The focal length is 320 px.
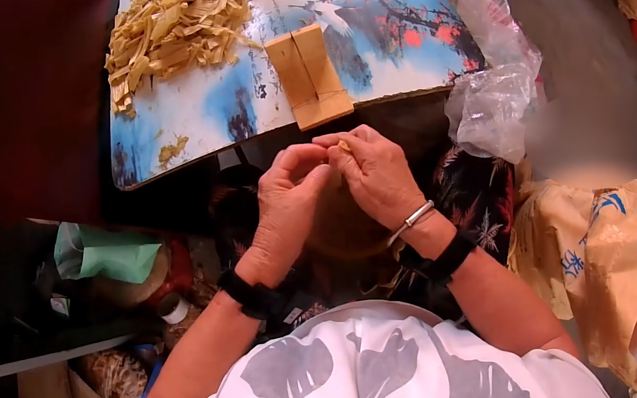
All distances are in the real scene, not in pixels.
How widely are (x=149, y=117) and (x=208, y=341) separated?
35.7cm

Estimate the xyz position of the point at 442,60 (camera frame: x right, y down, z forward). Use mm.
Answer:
(174, -204, 405)

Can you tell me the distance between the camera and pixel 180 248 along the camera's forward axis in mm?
864

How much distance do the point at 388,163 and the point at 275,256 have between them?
144mm

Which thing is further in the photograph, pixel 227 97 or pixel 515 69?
pixel 227 97

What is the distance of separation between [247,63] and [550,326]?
1.661ft

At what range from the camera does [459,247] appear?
29.0 centimetres

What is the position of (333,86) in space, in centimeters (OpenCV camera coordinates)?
(1.9, -14.9, 40.2)

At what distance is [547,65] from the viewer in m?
0.807

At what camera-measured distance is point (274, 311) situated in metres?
0.331

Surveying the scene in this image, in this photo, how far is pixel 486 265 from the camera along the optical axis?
280 millimetres

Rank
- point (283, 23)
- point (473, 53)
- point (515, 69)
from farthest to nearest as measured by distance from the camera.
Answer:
point (283, 23) → point (473, 53) → point (515, 69)

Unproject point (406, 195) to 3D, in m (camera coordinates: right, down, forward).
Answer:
(0.087, -0.005, 0.309)

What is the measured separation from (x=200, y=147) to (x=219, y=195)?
9.1cm

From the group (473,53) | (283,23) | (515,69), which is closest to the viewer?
(515,69)

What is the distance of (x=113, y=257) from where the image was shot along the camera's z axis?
618 mm

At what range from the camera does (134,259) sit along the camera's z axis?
67.6 centimetres

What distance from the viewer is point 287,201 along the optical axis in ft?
1.044

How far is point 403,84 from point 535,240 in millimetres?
456

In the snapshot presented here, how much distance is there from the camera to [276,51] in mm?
381

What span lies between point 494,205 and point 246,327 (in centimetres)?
34.4

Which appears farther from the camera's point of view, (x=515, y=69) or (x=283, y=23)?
(x=283, y=23)
